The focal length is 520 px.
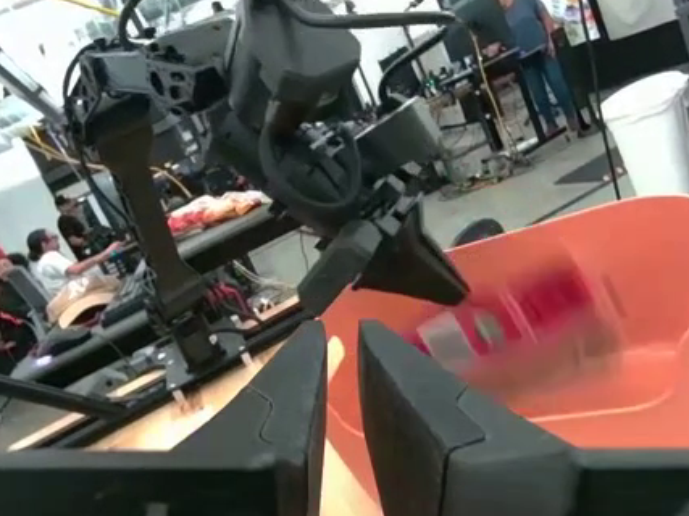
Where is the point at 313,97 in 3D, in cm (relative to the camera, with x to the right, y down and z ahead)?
(-1.8, -9.1, 29.5)

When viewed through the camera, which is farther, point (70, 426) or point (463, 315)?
point (70, 426)

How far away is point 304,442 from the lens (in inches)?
2.40

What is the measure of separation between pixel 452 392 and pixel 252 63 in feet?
0.837

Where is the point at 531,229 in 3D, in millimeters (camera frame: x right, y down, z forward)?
(146, -22, 424)

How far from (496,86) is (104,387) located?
3.702m

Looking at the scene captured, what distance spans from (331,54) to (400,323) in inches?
10.11

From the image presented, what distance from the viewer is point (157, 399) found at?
70.3cm

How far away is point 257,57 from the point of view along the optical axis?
27.9cm

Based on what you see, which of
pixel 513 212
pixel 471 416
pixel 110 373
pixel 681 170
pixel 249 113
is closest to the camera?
pixel 471 416

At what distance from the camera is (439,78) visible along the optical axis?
3.962 meters

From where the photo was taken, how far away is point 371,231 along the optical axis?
0.307 m

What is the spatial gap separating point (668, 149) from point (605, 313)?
200.3 centimetres

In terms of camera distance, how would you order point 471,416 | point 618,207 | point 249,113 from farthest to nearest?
1. point 618,207
2. point 249,113
3. point 471,416

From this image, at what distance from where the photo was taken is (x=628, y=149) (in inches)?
85.20

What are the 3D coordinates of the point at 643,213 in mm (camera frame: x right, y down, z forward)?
(207, -31, 381)

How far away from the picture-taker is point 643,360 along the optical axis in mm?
407

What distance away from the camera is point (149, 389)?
0.716 m

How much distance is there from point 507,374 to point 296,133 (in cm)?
27.4

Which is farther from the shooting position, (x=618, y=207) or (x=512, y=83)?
(x=512, y=83)

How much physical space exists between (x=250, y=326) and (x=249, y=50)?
0.580m

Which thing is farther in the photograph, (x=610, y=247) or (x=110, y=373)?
(x=110, y=373)

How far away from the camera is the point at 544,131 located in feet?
12.809
